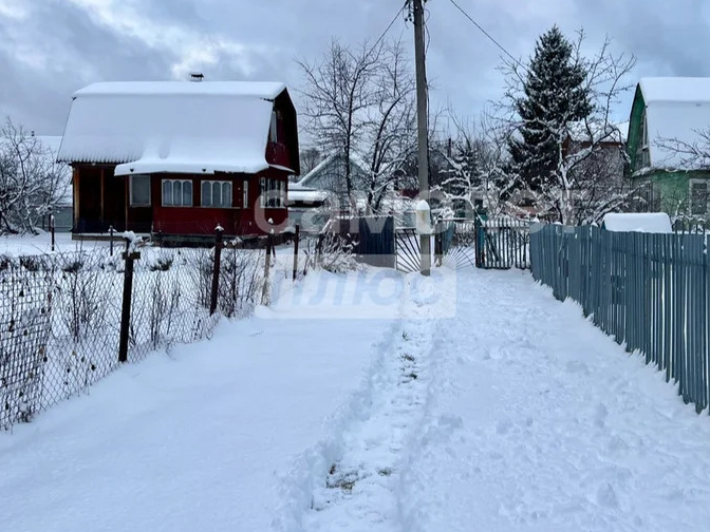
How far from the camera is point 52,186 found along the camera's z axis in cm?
3617

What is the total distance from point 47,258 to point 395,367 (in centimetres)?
343

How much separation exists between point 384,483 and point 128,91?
2989 centimetres

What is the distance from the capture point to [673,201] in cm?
2495

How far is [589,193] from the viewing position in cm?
1923

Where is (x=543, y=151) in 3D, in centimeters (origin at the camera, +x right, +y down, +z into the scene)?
(875, -532, 3059)

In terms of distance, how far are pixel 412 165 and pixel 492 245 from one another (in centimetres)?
1632

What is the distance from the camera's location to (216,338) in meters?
8.04

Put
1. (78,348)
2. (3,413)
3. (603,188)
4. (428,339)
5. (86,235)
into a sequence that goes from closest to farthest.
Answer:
(3,413) → (78,348) → (428,339) → (603,188) → (86,235)

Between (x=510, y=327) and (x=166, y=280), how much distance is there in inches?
177

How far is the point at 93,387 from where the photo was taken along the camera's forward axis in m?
5.77

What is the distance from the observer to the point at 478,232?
18.2m

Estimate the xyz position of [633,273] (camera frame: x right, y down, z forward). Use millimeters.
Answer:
(3018, 86, 7099)

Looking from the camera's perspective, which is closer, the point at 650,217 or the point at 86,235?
the point at 650,217

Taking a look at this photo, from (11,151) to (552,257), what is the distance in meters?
34.1

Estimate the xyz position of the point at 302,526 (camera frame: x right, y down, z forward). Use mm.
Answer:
(-266, 1355, 3578)

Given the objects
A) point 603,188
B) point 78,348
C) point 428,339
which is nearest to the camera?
point 78,348

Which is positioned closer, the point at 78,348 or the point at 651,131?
the point at 78,348

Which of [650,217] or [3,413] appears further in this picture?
[650,217]

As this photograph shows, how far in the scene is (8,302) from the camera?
5123 millimetres

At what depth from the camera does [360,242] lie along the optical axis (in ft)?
60.1

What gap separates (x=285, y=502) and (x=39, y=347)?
2467 mm

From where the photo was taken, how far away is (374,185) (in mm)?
28993
